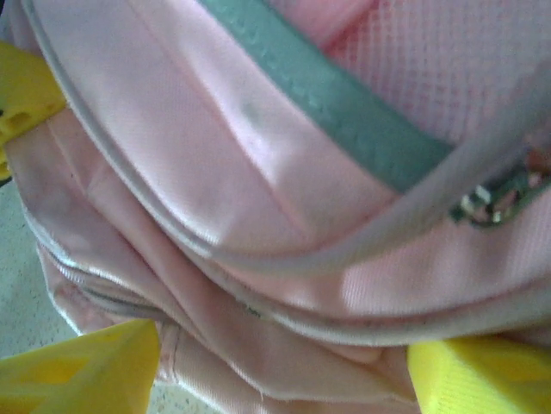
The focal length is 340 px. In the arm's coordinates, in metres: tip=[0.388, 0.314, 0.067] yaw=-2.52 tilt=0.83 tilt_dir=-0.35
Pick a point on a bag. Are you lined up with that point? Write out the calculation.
Bag: pixel (301, 183)
Spot straight below the gripper: (288, 334)
Gap right in the picture ~ 0.020 m
Gap up in the picture ~ 0.035 m
Picture right, in the arm's axes = (cos(yaw), sin(yaw)) = (cos(-2.52), sin(-2.52)) = (-0.813, -0.582)
Picture up, in the arm's axes = (-sin(yaw), cos(yaw)) = (0.582, -0.813)
Move = gap right * picture right + gap up * picture up = 0.020 * (-0.813, -0.582) + 0.035 * (0.582, -0.813) = (0.004, -0.040) m
Target = tip + move = (0.388, 0.314) + (0.004, -0.040) = (0.392, 0.274) m
Length of the move = sqrt(0.004**2 + (-0.040)**2) = 0.040 m
Lined up (within 0.02 m)? 0.040 >= 0.02, so no
